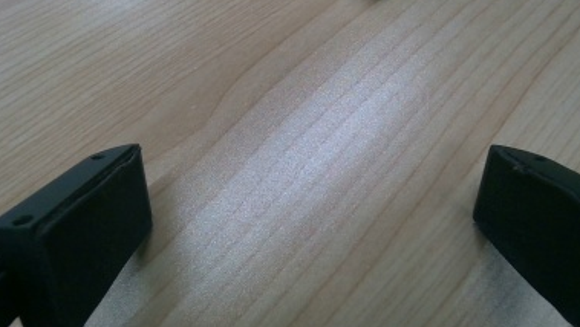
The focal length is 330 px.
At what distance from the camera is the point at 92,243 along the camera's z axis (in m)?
0.06

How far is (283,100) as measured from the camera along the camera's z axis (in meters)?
0.11

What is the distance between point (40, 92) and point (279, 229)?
94 millimetres

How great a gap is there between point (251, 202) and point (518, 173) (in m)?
0.07

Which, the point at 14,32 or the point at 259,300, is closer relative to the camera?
the point at 259,300

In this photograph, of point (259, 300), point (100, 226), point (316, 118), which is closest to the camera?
point (100, 226)

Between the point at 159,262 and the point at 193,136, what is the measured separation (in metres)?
0.04

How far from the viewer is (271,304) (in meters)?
0.09

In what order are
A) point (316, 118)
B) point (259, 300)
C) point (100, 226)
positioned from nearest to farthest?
point (100, 226), point (259, 300), point (316, 118)

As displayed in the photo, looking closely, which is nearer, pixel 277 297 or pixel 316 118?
pixel 277 297

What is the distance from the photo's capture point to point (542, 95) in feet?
0.38

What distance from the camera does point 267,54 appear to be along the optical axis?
120 millimetres

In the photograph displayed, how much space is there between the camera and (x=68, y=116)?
0.358ft

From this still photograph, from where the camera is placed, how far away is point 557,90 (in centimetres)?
11.6

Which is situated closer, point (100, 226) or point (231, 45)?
point (100, 226)

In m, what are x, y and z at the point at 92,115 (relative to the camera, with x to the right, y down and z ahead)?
(-0.065, -0.016, 0.109)

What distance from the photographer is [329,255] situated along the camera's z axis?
9.4cm

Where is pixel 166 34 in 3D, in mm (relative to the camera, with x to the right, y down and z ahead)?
(-46, -48, 123)

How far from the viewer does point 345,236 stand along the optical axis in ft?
0.31

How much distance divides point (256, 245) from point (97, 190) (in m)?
0.04

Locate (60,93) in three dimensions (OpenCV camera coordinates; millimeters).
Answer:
(-78, -24, 112)

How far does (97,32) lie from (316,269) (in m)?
0.12

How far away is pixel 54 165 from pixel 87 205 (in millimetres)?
53
